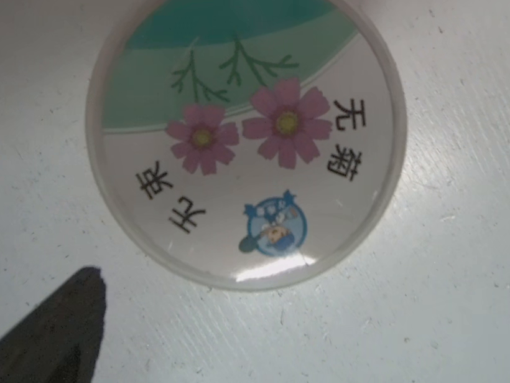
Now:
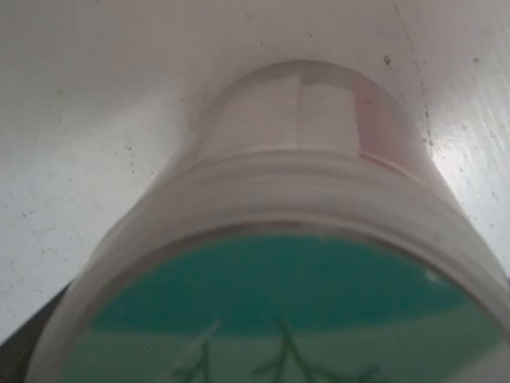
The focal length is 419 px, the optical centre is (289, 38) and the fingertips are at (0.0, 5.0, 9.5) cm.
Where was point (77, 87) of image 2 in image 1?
[95, 3]
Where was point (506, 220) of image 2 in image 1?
[426, 93]
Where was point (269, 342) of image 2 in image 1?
[228, 46]
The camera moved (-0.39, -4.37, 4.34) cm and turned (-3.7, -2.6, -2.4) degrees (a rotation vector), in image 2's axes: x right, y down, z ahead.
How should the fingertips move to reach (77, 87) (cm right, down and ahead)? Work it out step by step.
Match in image 1: (95, 3)
Lens distortion: small
Without the rotation = (95, 3) rotated by (3.7, 2.6, 2.4) degrees = (118, -31)
Shift in y = -31 - 87 = -118 px
Pixels from centre = -31 - 38 = -69 px
Depth = (focal length * move down - pixels from centre * move ahead) / shift = (419 * (-4.37) - (-69) * 4.34) / (-118) = (-1831.03 - (-299.46)) / (-118) = -1531.57 / (-118) = 13.0 cm
Right of the camera = (x - centre x) * depth / focal length = (77 - 289) * 13.0 / 419 = -6.6 cm
Down from the camera = (y - centre y) * depth / focal length = (87 - 38) * 13.0 / 419 = 1.5 cm
From the fingertips = (right, down, depth) - fingertips = (-6.6, 1.5, 13.0) - (0.0, 5.0, 9.5) = (-6.6, -3.5, 3.5) cm
Between the fingers? no
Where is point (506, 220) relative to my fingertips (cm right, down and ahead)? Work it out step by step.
Match in image 1: (426, 93)
Lens distortion: small
Without the rotation = (426, 93) rotated by (3.7, 2.6, 2.4) degrees = (444, 72)
Shift in y = 72 - 220 = -148 px
Pixels from centre = 72 - 38 = 34 px
Depth = (focal length * move down - pixels from centre * move ahead) / shift = (419 * (-4.37) - 34 * 4.34) / (-148) = (-1831.03 - 147.56) / (-148) = -1978.59 / (-148) = 13.4 cm
Right of the camera ≈ 6.9 cm
Down from the camera ≈ 5.4 cm
From the fingertips = (right, down, depth) - fingertips = (6.9, 5.4, 13.4) - (0.0, 5.0, 9.5) = (6.9, 0.4, 3.9) cm
Between the fingers? no
